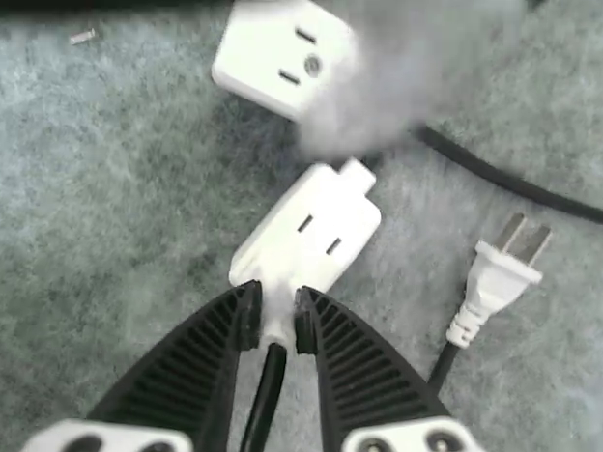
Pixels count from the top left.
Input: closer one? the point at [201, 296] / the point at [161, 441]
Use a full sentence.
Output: Comparing how far the point at [201, 296] and the point at [161, 441] are from the camera, the nearer is the point at [161, 441].
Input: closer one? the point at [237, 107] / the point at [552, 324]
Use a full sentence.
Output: Comparing how far the point at [237, 107] and the point at [552, 324] are from the camera, the nearer is the point at [237, 107].
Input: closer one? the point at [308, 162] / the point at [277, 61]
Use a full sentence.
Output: Comparing how far the point at [308, 162] and the point at [277, 61] are from the camera, the nearer is the point at [277, 61].
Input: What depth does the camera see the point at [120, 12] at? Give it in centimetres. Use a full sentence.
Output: The point at [120, 12] lies at roughly 13.1 centimetres from the camera.
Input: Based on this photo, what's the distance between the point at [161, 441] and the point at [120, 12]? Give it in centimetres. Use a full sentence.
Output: The distance from the point at [161, 441] to the point at [120, 12] is 12.0 centimetres.
